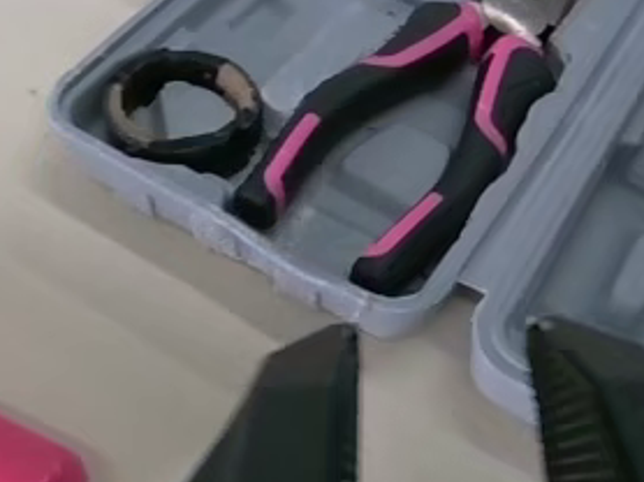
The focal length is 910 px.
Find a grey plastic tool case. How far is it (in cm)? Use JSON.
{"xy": [638, 216], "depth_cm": 25.0}
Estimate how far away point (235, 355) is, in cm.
22.9
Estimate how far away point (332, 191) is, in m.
0.25
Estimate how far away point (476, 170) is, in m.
0.25
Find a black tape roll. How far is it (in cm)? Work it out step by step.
Position in the image: (221, 149)
Edges: (107, 90), (261, 125)
Apparent size = √((261 - 107)² + (125 - 90)²) = 158 px
Real size ≈ 4.4 cm
Depth = focal length · real size / apparent size = 910 · 4.4 / 158 = 25.3 cm
